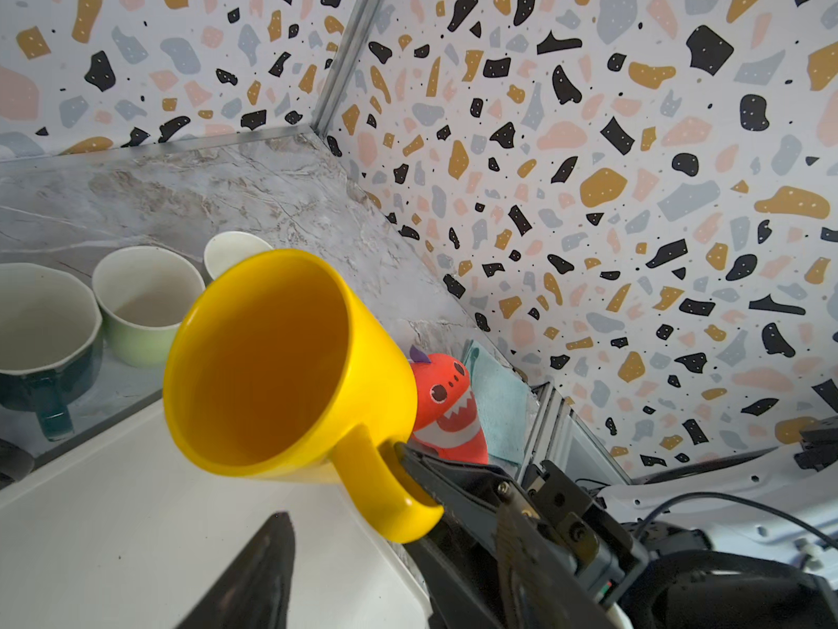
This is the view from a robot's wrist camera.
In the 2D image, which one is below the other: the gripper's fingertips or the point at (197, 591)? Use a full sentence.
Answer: In the 2D image, the point at (197, 591) is below the gripper's fingertips.
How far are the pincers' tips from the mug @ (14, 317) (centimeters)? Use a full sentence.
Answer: The distance from the fingertips to the mug @ (14, 317) is 34.7 cm.
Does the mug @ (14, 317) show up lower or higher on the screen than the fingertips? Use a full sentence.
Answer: The mug @ (14, 317) is higher in the photo.
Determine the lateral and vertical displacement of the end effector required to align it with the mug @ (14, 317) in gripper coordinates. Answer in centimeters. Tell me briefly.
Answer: The gripper should go 29.0 cm left and 2.4 cm down.
